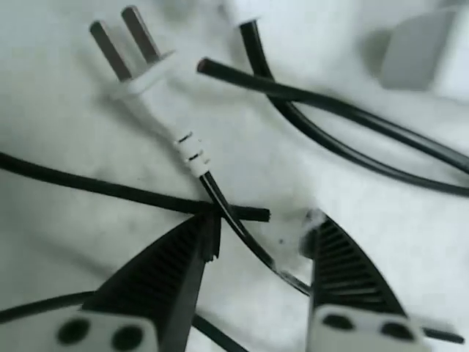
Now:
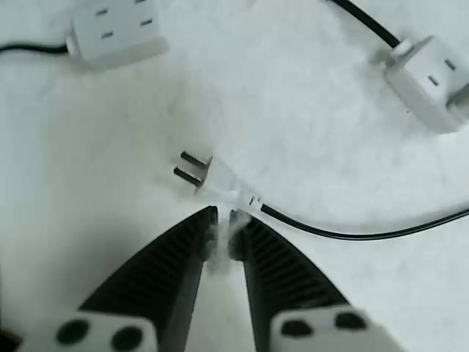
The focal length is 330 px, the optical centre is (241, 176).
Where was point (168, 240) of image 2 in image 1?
on the gripper
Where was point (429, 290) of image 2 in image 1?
out of view
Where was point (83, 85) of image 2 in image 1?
out of view
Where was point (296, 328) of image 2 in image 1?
on the gripper
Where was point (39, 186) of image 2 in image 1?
out of view
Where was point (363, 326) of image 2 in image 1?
on the gripper
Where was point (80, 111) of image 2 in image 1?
out of view
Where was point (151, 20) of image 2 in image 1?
out of view
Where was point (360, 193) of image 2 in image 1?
out of view
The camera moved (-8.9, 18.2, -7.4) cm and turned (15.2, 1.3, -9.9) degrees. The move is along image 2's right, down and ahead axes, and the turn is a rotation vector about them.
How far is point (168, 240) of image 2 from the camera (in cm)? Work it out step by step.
Match in image 1: it moves with the camera, so can't triangulate
Depth ≈ 11.2 cm
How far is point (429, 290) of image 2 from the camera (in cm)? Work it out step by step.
Match in image 1: out of view, so can't triangulate
Depth ≈ 19.3 cm
